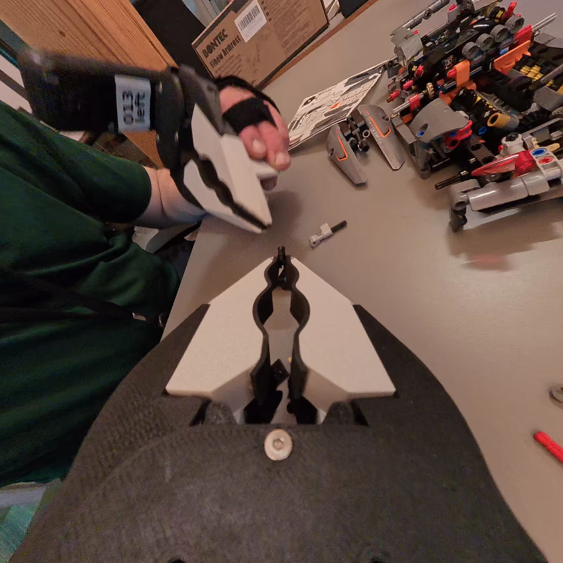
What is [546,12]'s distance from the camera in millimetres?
220

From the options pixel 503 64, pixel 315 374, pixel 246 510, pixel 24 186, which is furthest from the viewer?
pixel 24 186

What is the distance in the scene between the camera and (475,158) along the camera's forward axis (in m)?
0.158

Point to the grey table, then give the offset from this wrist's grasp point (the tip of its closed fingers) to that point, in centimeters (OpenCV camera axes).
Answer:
(381, 289), offset (7.4, 2.1, 2.3)

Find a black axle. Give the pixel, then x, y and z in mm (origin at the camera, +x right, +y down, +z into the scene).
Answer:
(338, 226), at (54, -52, 224)

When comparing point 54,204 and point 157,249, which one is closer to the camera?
point 54,204

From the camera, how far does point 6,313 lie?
21.0 cm

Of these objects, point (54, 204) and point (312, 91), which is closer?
point (54, 204)

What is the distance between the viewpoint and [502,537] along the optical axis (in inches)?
1.60

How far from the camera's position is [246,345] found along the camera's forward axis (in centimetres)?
7.7

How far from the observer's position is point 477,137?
0.168 m

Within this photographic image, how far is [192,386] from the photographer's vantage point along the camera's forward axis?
0.064 metres

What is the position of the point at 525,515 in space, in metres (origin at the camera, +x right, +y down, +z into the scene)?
(0.099, 0.095, 0.096)

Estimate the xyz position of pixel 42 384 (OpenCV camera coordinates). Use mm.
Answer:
(-232, 100, 229)

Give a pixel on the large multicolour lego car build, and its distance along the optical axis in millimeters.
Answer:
(487, 100), 166 millimeters

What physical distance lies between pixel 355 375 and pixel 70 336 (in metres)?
0.310

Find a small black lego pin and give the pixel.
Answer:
(281, 254)

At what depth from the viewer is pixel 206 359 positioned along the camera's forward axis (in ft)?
0.236

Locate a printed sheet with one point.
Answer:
(332, 105)

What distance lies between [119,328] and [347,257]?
11.11 inches

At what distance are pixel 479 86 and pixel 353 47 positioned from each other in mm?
365

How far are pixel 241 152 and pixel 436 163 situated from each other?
158mm
